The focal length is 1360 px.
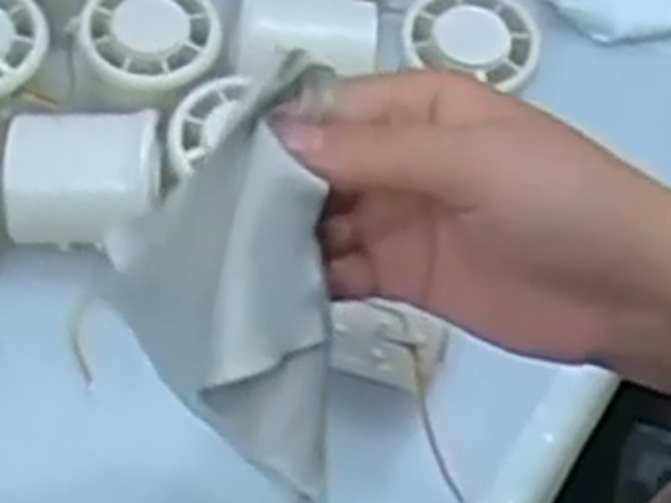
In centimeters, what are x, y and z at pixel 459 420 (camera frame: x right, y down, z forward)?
(4.5, 6.2, 50.0)

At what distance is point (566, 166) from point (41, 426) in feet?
0.847

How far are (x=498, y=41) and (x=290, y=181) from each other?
0.242 m

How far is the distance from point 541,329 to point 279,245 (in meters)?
0.073

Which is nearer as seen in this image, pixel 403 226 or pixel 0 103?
pixel 403 226

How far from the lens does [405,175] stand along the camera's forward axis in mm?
330

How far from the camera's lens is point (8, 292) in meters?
0.527

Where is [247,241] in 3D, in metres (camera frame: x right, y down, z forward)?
(-0.021, -0.002, 0.325)

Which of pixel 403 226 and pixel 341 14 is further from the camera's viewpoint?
pixel 341 14

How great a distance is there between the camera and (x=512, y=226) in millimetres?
334

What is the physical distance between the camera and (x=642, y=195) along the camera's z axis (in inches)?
13.47

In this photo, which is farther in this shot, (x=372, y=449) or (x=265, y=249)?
(x=372, y=449)

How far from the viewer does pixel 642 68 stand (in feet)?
2.043

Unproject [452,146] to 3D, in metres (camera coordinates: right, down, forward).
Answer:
(0.028, -0.025, 0.327)

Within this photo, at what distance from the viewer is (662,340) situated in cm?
34.8

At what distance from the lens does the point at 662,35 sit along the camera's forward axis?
628mm

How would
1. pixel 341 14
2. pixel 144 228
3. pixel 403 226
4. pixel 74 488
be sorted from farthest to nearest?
pixel 341 14, pixel 74 488, pixel 403 226, pixel 144 228

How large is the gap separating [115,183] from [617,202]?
0.230m

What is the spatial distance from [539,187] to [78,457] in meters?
0.247

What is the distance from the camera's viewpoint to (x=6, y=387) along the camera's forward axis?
51.3 centimetres

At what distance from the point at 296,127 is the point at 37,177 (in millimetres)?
202

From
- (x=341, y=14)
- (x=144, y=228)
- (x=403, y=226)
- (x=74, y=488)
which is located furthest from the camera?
(x=341, y=14)

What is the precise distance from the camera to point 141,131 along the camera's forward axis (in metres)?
0.520
